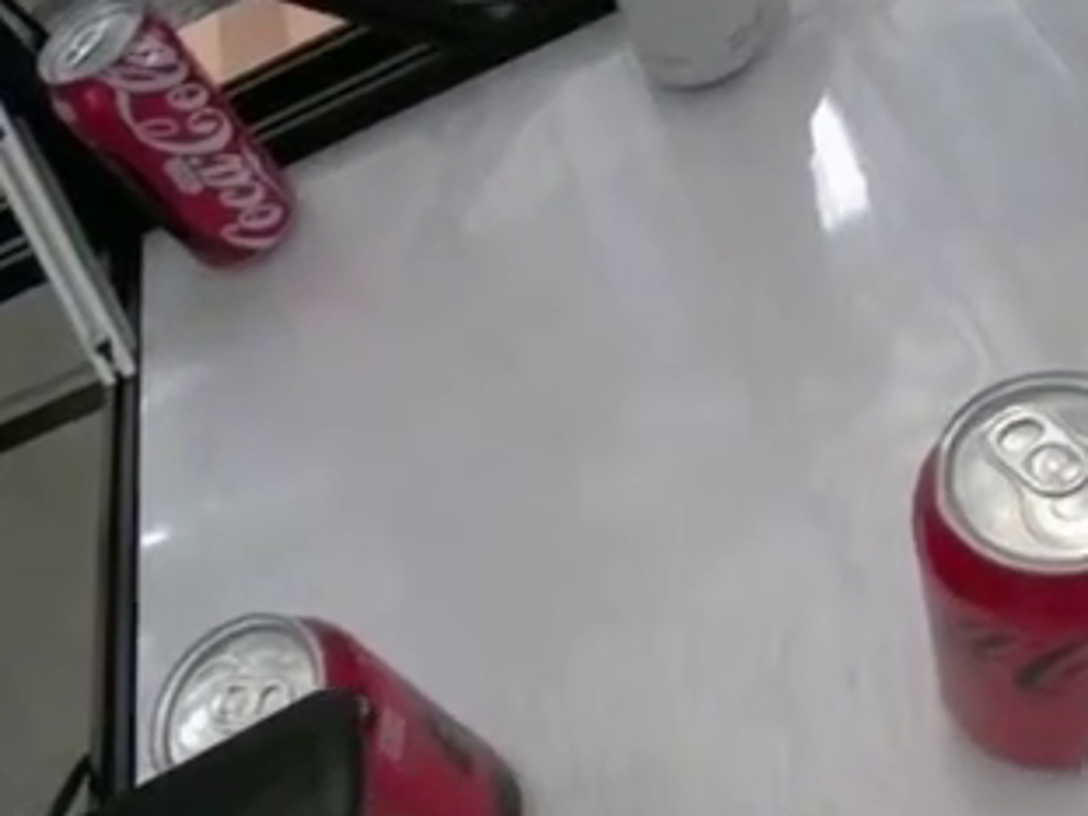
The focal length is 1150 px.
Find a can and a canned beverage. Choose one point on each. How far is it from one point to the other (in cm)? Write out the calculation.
Can: pixel (138, 103), depth: about 51.1 cm
Canned beverage: pixel (1058, 492), depth: about 25.1 cm
Gap across the image: about 36.8 cm
Depth gap = 51.1 - 25.1 = 26.0 cm
Straight-line distance = sqrt(gap across the image^2 + depth gap^2) = sqrt(36.8^2 + 26.0^2) = 45.1 cm
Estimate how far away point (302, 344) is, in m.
0.562
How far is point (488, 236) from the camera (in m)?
0.552
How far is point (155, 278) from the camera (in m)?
0.629
